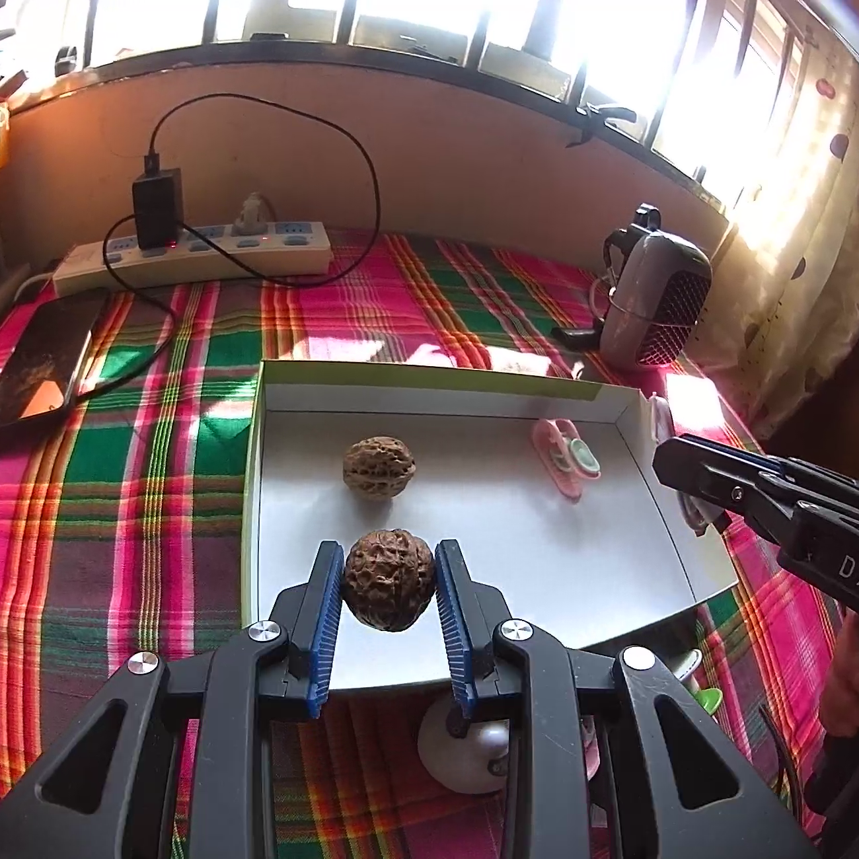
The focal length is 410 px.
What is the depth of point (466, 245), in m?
0.445
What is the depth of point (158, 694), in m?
0.057
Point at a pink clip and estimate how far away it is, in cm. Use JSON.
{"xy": [569, 460], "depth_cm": 20.6}
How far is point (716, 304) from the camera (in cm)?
52.8
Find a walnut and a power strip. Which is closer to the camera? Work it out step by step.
Walnut: at (388, 573), depth ≈ 10.7 cm
Power strip: at (286, 248), depth ≈ 30.2 cm
Depths: 10.7 < 30.2
Answer: walnut
